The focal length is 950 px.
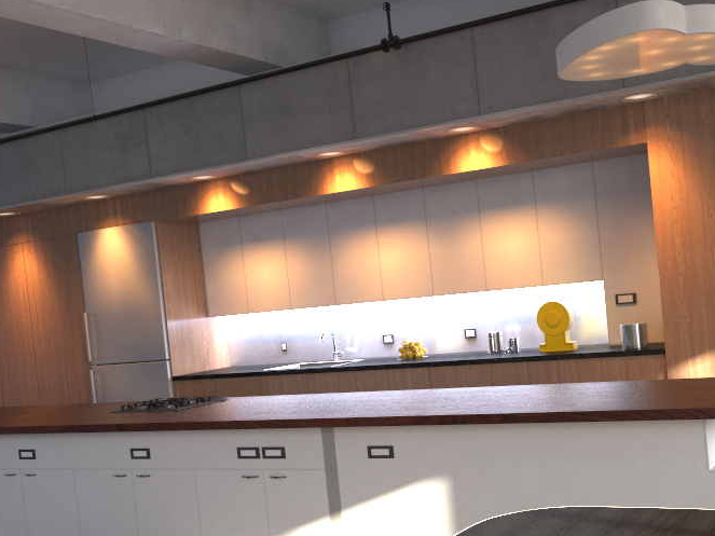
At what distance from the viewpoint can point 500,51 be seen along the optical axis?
20.9 feet

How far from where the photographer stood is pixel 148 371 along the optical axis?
8775 mm

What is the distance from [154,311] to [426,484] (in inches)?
175

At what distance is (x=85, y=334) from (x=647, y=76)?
18.8ft

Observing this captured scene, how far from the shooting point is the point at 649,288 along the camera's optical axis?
688 cm

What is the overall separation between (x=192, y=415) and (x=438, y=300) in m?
2.83

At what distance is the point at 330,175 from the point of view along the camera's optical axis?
772 centimetres

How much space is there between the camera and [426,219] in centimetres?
788

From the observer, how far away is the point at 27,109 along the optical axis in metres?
9.27

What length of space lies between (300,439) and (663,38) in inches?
111

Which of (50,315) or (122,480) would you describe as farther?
(50,315)

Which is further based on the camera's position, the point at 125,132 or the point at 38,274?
the point at 38,274

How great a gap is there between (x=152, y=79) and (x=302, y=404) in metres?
4.73

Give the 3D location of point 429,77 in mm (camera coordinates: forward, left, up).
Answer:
(6662, -502, 1314)

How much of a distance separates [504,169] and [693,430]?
133 inches

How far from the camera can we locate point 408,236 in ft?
26.2

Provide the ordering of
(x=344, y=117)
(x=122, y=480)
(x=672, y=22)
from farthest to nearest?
(x=344, y=117) > (x=122, y=480) > (x=672, y=22)

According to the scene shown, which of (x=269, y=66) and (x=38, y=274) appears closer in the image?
(x=269, y=66)

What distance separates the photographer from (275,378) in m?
8.07

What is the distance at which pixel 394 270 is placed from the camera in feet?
26.4

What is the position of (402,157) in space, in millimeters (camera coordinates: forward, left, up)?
(7358, -349, 838)

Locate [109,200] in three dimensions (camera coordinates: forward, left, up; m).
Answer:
(9.05, 2.26, 0.61)

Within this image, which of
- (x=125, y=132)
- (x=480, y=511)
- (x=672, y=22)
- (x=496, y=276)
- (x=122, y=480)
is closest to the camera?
(x=672, y=22)
